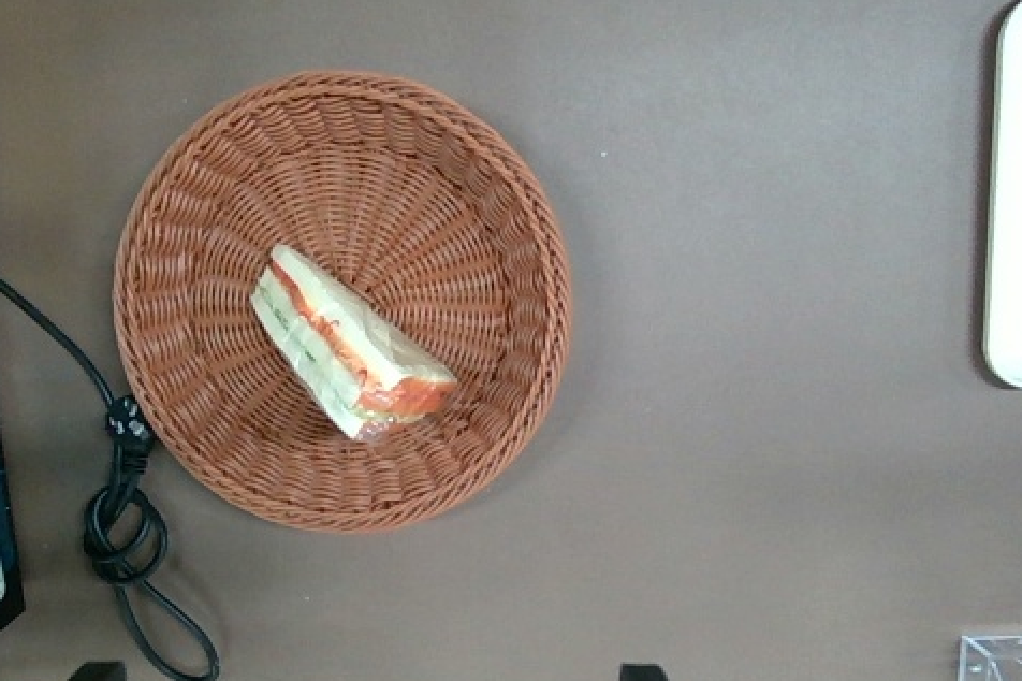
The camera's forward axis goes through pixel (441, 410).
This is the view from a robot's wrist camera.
Give the position of the triangular white-bread sandwich in the camera frame (x right, y up, z forward), in centimeters.

(-4.6, 2.4, 47.6)

